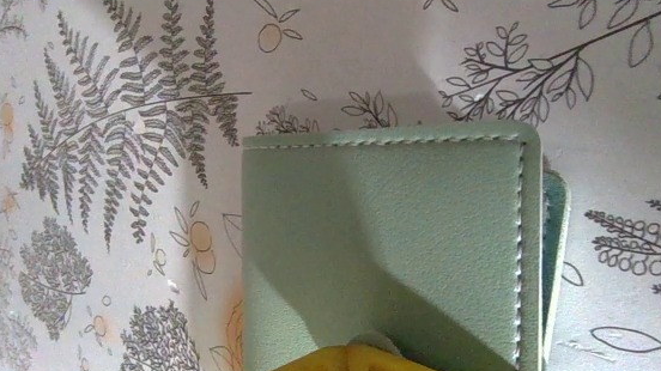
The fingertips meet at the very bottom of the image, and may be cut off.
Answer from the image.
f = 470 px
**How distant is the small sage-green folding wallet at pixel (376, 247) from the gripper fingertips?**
2.5 centimetres

